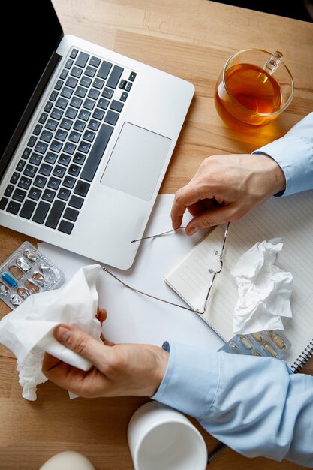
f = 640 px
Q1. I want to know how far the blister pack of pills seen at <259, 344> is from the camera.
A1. The camera is separated from the blister pack of pills seen at <259, 344> by 96.4 centimeters.

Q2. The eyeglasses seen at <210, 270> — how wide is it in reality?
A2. The eyeglasses seen at <210, 270> measures 12.8 centimeters across.

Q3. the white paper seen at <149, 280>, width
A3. The white paper seen at <149, 280> is approximately 20.9 centimeters in width.

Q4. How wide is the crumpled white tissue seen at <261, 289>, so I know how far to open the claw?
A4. The real width of the crumpled white tissue seen at <261, 289> is roughly 8.0 centimeters.

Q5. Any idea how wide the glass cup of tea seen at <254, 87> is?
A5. The glass cup of tea seen at <254, 87> has a width of 12.0 centimeters.

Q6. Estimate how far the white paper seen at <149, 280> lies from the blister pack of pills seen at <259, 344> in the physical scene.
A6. A straight line from the blister pack of pills seen at <259, 344> to the white paper seen at <149, 280> would be 19.2 centimeters long.

